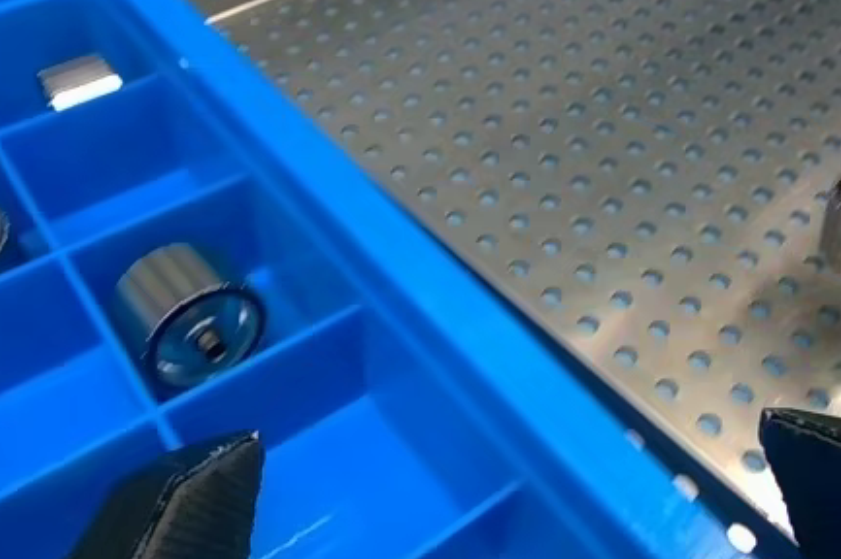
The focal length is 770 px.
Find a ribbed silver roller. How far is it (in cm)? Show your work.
Position in the image: (189, 317)
Endpoints: (131, 349), (234, 280)
Size in pixels = sqrt((234 - 131)^2 + (349 - 280)^2) = 124 px
True size ≈ 3.0 cm
Distance = focal length * true size / size in pixels = 770 * 3.0 / 124 = 18.6 cm
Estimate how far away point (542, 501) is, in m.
0.14
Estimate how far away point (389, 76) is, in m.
0.39
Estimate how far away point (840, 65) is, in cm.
39.5
